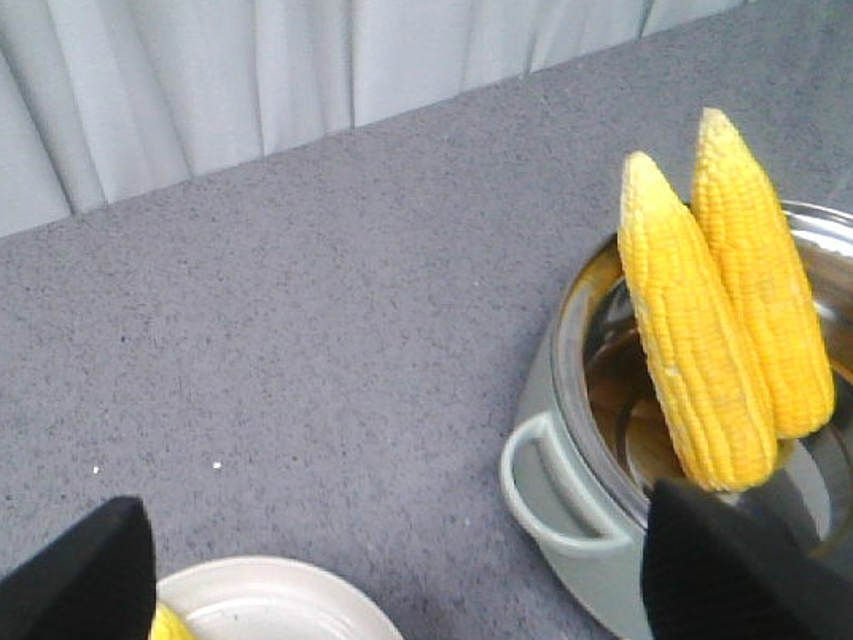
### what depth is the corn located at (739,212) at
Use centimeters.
About 40.7cm.

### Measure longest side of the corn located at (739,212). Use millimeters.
About 174mm.

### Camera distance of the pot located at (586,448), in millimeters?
About 362mm.

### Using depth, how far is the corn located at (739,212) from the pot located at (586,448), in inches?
About 6.0in.

